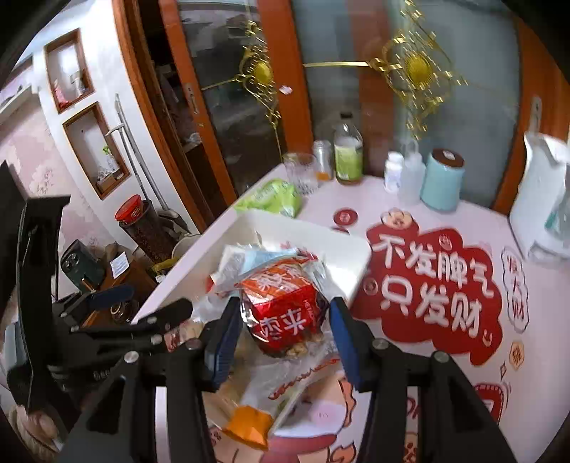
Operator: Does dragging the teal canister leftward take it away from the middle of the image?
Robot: no
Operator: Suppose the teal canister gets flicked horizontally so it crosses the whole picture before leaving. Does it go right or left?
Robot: left
